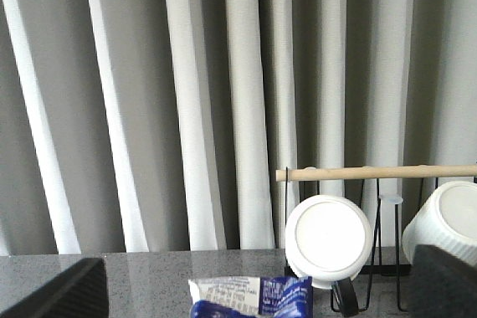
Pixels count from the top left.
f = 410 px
the cup at pixel (328,233) left/right from fingers	63 mm right
gripper approach distance the cup at pixel (328,233)	260 mm
